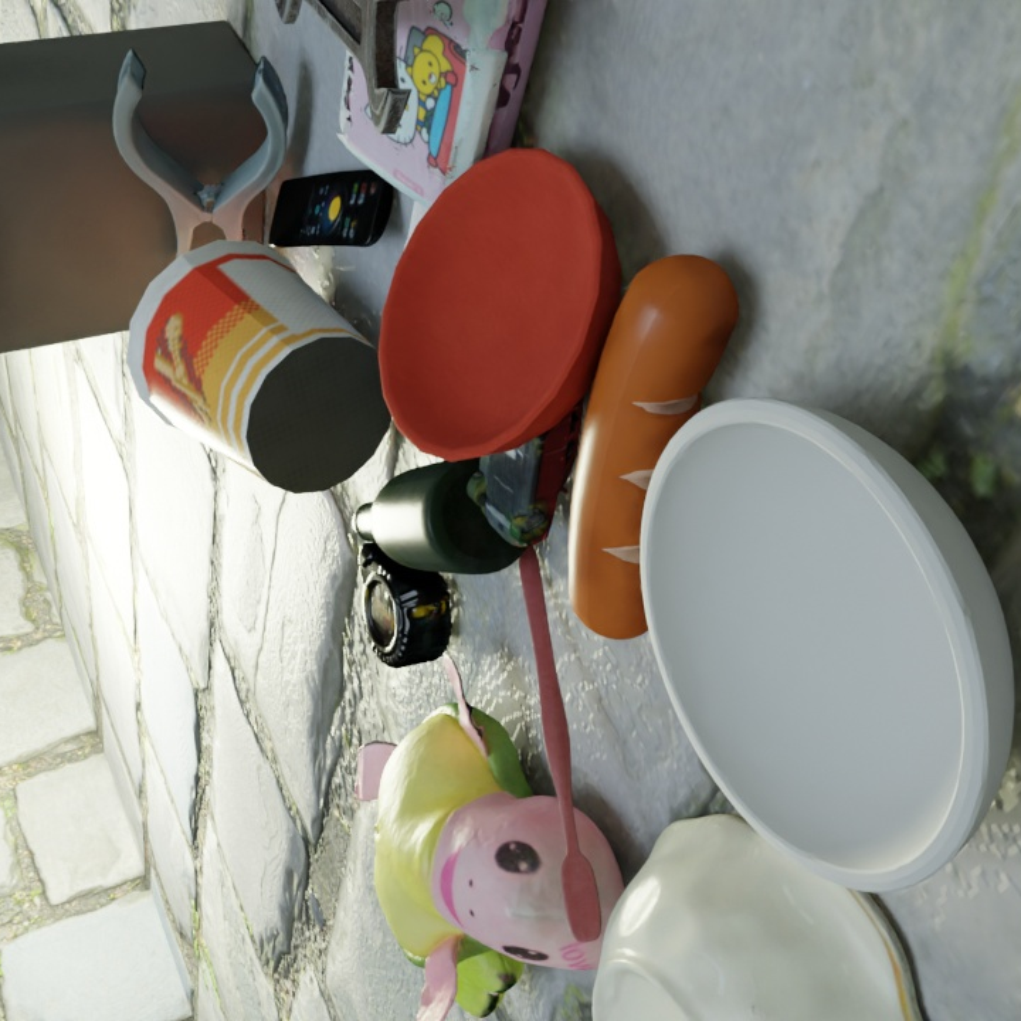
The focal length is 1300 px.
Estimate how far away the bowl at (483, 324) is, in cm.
50.4
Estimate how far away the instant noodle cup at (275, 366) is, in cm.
75.0
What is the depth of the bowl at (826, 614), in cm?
39.3
